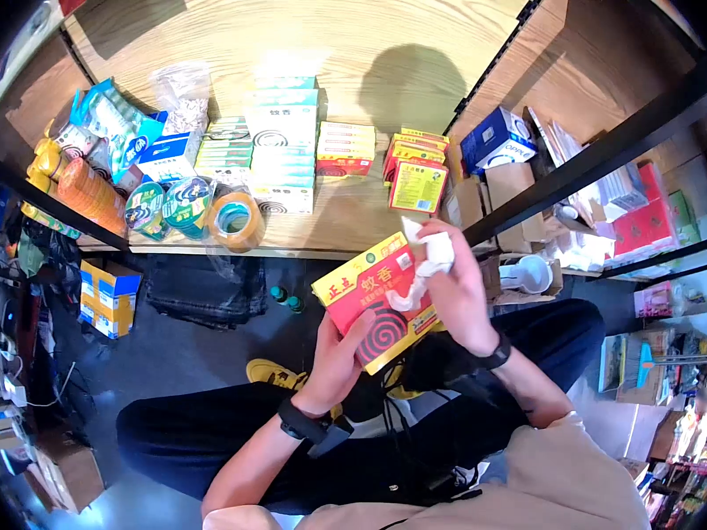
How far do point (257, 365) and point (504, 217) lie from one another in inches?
26.14

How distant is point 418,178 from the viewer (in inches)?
25.74

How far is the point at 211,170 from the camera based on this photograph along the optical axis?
1.762 feet

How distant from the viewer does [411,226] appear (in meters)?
0.31

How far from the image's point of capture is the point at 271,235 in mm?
658

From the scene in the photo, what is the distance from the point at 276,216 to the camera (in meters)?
0.67

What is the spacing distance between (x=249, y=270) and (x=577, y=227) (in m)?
0.90

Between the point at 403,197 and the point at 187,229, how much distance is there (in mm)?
545

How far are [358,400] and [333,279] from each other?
50.5cm

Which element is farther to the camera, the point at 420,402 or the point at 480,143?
the point at 420,402

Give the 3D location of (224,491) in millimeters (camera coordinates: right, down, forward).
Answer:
(-175, 297, 235)

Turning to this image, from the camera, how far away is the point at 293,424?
0.917 ft

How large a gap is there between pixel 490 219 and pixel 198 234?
62.8cm

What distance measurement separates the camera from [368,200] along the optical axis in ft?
2.33

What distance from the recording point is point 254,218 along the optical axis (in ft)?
1.85

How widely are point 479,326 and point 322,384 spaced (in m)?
0.19

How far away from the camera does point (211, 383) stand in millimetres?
593

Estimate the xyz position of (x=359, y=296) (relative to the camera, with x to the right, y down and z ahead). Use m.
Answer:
(0.007, 0.037, 0.322)

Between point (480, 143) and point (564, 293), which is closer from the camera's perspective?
point (480, 143)

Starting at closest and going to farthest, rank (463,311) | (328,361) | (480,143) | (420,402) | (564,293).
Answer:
(463,311)
(328,361)
(480,143)
(420,402)
(564,293)

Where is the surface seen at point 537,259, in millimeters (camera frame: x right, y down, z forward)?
(481, -18, 595)

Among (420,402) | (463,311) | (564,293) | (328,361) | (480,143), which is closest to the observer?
(463,311)
